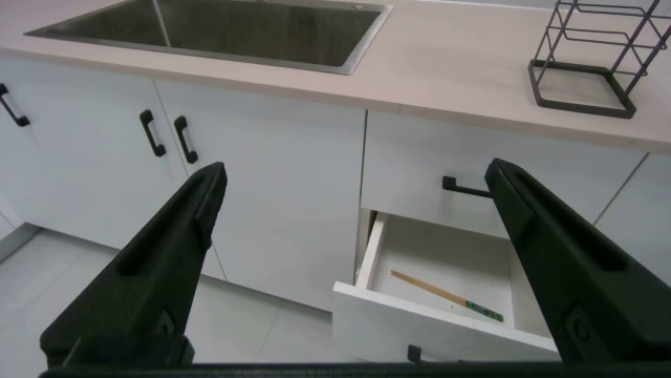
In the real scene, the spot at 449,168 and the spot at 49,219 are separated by 1.210 meters, point to point.
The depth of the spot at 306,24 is 0.876 meters.
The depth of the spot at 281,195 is 0.698 meters.
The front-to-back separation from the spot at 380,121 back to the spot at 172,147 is 0.169 meters.
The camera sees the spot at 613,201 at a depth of 0.508 meters.
